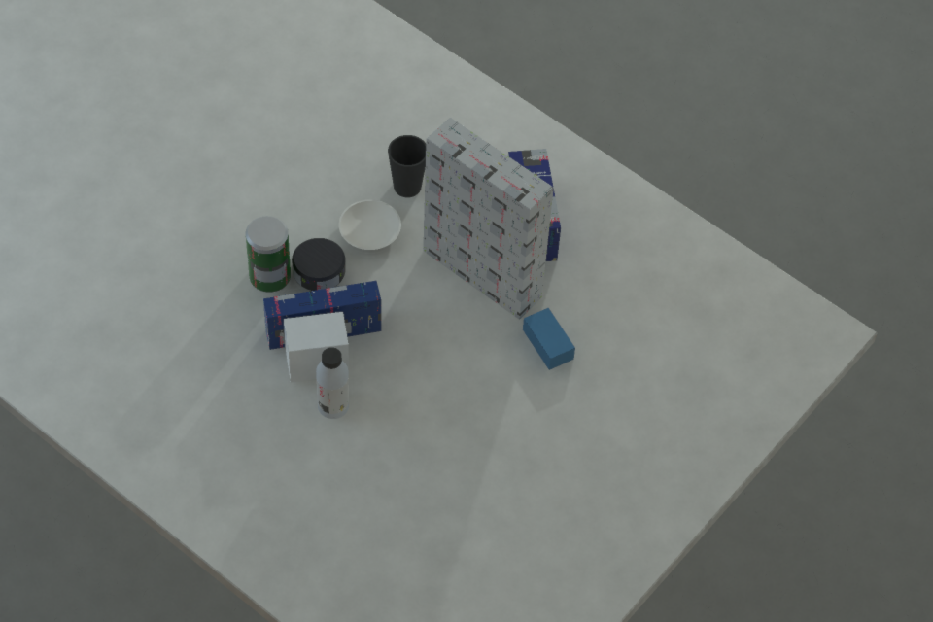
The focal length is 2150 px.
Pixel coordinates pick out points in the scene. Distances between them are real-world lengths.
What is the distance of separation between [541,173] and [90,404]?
2.625 feet

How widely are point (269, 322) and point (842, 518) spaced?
1.353 m

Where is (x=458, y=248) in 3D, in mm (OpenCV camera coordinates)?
(-13, -98, 3368)

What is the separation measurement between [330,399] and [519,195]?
0.419 meters

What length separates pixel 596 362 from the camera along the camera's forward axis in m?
3.344

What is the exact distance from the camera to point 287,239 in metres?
3.316

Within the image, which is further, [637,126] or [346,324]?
[637,126]

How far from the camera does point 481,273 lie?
337.0cm

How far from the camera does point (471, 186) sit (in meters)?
3.214

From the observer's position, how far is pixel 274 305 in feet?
10.753

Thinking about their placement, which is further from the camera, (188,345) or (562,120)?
(562,120)

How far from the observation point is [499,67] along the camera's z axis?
15.375 ft

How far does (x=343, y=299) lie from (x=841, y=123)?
1.715 metres

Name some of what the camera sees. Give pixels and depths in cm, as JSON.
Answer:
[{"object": "block", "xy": [548, 338], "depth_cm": 332.6}]

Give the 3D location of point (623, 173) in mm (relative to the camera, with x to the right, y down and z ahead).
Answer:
(260, -228, 3556)

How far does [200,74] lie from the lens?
364.5 centimetres

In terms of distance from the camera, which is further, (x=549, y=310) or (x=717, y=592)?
(x=717, y=592)

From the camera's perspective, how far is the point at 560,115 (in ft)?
15.146
